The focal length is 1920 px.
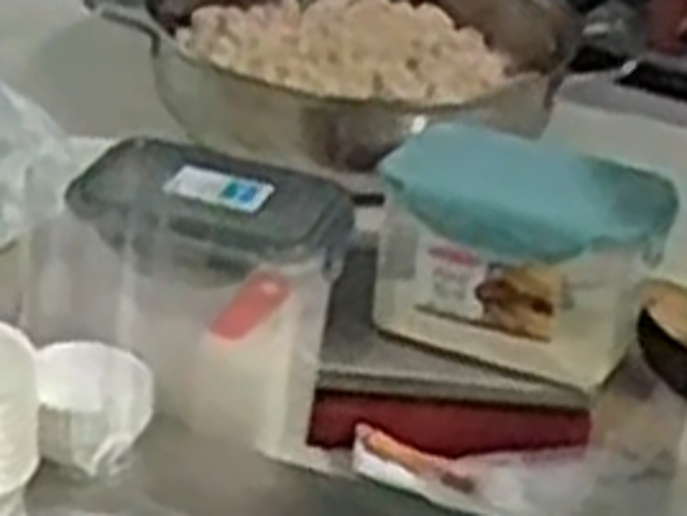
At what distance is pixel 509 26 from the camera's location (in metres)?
1.419

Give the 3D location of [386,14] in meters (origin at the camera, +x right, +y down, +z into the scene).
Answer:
(0.032, -0.181, 1.437)

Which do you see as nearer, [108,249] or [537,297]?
[108,249]

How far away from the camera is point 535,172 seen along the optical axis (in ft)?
3.178

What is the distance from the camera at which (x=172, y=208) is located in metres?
0.868

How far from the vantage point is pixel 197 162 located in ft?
3.050

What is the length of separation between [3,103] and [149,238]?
31.3 cm

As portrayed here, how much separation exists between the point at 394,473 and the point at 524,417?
0.077 m

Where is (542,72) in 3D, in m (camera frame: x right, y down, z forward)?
(0.145, -0.135, 1.409)

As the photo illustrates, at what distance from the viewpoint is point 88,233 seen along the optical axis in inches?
34.44

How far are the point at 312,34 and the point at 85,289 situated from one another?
550 millimetres

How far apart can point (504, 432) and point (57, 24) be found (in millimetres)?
541

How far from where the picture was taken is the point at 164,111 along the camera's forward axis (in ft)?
4.304

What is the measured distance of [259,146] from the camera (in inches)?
49.21

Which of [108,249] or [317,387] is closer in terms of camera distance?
[108,249]

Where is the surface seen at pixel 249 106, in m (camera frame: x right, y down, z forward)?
(-0.061, -0.099, 1.249)

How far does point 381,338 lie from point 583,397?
0.110 m

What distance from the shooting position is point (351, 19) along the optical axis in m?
1.433

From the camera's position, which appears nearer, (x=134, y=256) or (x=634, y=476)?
(x=134, y=256)

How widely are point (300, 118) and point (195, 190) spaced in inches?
13.27

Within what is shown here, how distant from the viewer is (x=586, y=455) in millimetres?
984
